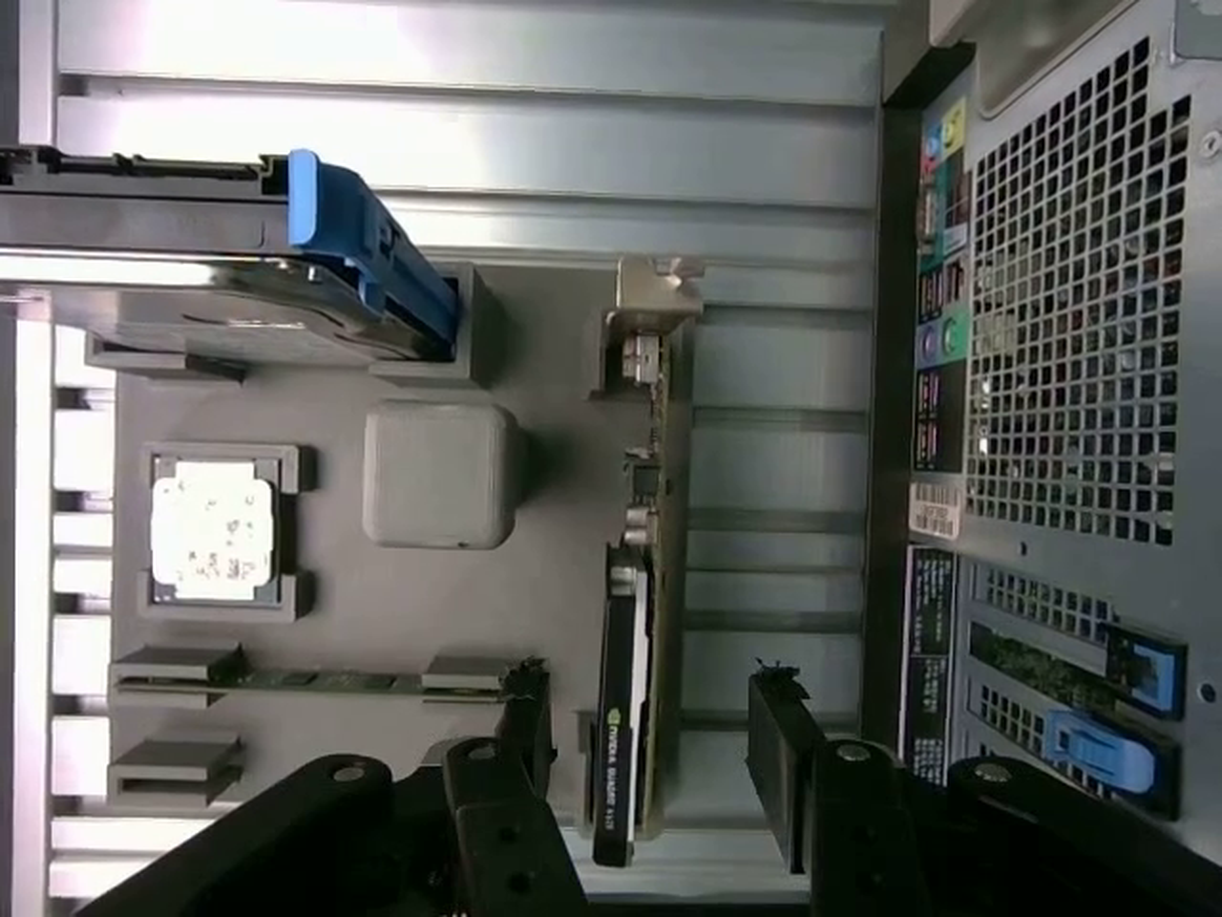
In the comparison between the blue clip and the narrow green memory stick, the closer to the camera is the blue clip.
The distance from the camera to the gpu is 21.5 cm.
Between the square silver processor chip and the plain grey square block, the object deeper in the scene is the square silver processor chip.
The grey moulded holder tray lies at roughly 28.7 cm from the camera.
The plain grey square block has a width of 3.1 cm.
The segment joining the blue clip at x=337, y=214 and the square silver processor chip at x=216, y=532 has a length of 17.9 cm.
